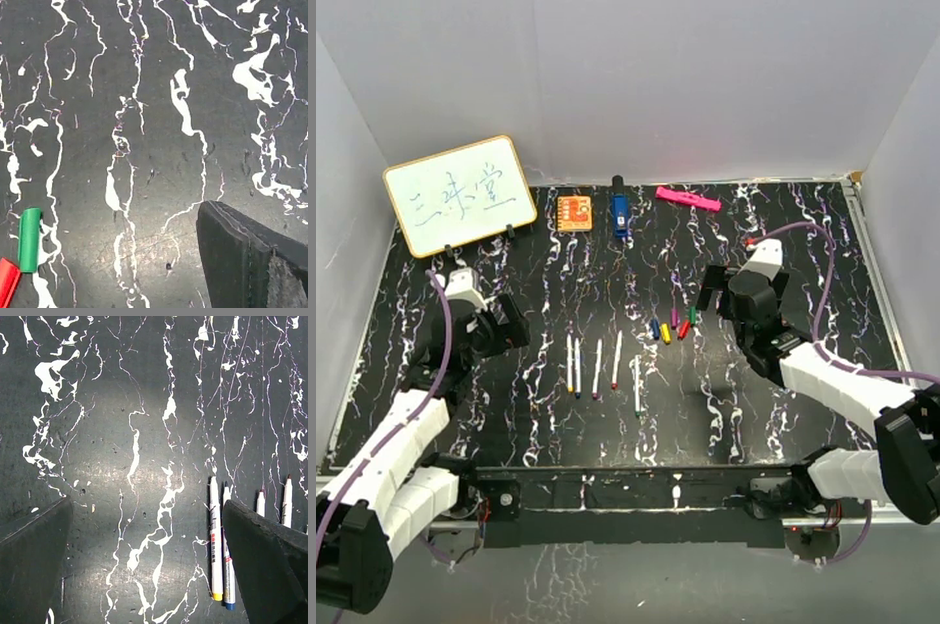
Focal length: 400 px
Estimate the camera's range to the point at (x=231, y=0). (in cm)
32.1

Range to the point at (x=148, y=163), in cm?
27.9

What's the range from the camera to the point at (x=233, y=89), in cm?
29.7

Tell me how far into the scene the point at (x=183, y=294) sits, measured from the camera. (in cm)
25.2

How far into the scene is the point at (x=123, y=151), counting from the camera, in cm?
28.2

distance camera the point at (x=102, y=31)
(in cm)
31.3

